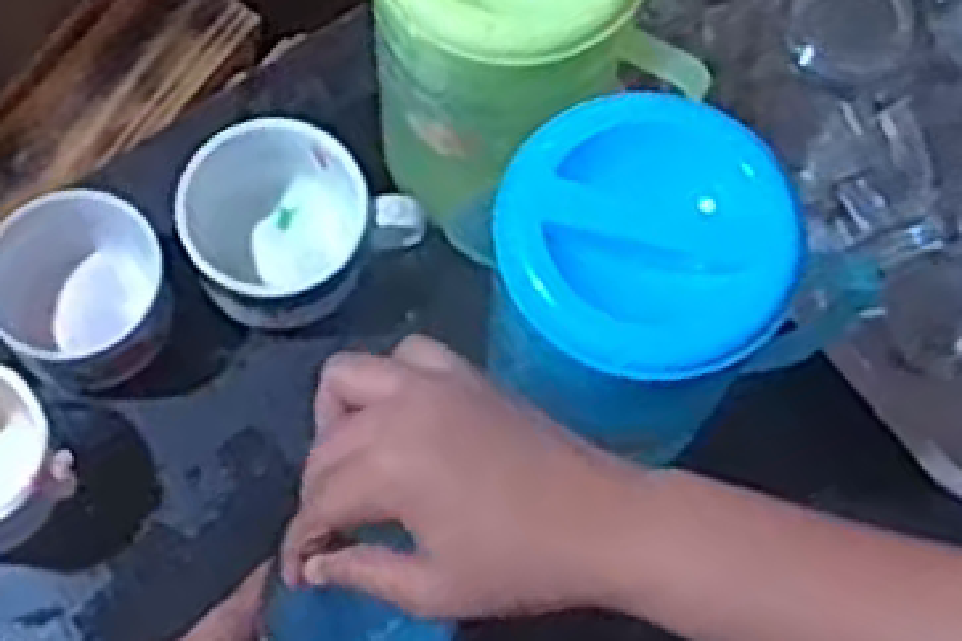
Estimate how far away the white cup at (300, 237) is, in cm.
75.4
